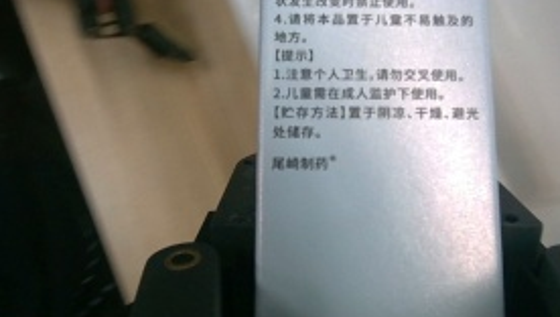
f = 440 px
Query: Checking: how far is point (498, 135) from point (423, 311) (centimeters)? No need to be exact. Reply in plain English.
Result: I'd say 29 cm.
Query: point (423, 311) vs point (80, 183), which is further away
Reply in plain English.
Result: The farther one is point (80, 183).
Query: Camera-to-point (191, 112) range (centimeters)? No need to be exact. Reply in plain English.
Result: The camera is 33 cm from point (191, 112).
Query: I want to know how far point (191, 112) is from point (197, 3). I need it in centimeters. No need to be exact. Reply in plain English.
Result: Close to 9 cm.
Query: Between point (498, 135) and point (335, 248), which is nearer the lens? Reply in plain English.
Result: Point (335, 248).
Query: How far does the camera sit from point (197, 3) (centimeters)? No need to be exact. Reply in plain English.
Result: 34 cm or so.
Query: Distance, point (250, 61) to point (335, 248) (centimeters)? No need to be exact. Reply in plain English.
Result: Around 28 cm.
